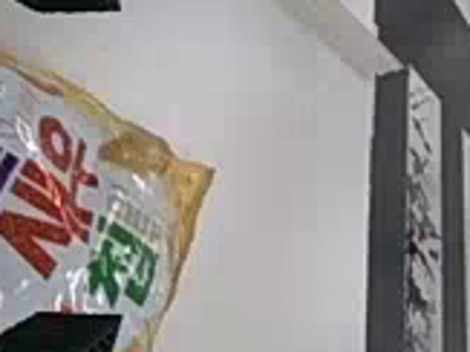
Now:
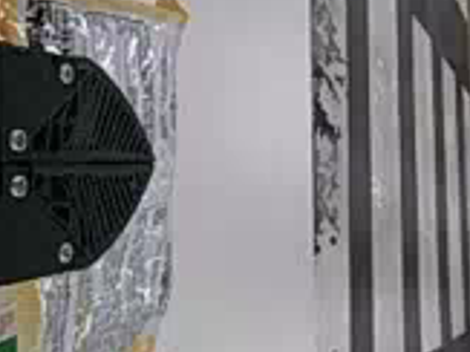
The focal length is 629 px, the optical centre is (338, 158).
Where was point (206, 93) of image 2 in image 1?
[261, 330]
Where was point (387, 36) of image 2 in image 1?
out of view
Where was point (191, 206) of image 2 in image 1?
out of view
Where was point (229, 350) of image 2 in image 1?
out of view
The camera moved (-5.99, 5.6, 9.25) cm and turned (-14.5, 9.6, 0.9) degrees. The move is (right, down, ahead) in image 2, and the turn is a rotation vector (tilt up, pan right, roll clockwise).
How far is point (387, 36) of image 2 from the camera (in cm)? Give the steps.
Same point in image 1: out of view, so can't triangulate
Depth ≈ 365.8 cm
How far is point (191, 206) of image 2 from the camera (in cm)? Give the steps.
Same point in image 1: out of view, so can't triangulate
Depth ≈ 40.1 cm
